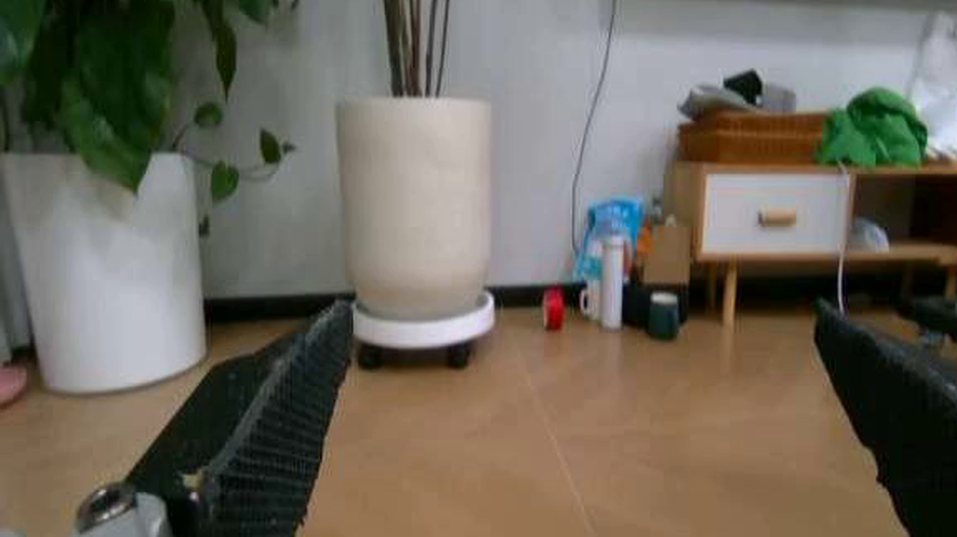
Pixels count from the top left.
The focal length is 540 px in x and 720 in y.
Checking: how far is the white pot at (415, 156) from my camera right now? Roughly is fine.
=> ~124 centimeters
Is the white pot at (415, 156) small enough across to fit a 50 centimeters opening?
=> yes
